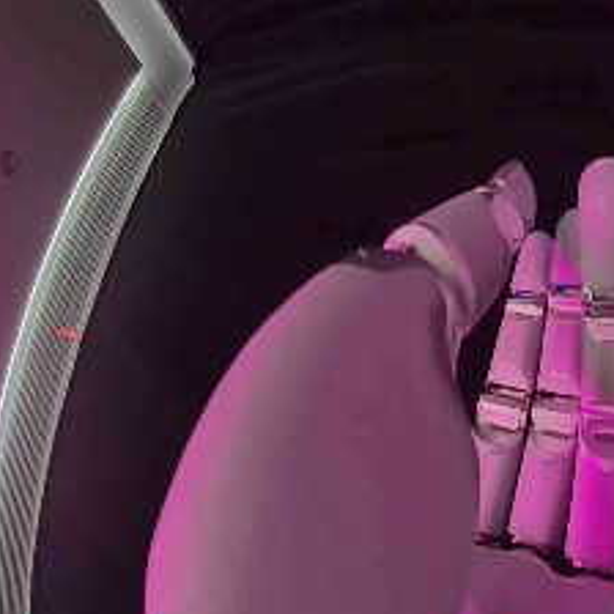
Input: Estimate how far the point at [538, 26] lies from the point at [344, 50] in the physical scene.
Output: 62.4 cm.
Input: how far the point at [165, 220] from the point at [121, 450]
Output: 63.7 cm.
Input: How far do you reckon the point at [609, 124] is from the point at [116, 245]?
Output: 171.1 cm.
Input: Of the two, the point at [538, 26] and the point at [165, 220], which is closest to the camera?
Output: The point at [538, 26].
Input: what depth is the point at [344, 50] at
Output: 115.2 cm.
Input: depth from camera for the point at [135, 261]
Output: 136.8 cm.
